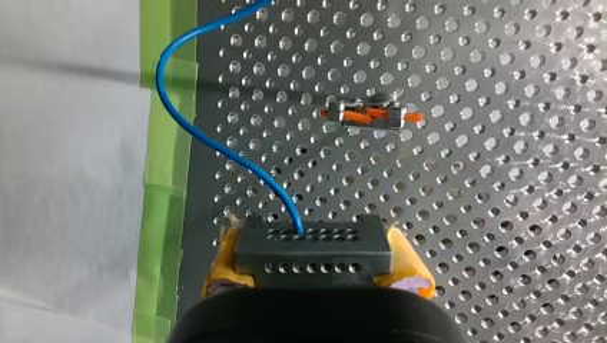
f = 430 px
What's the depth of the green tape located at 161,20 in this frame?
0.350 m
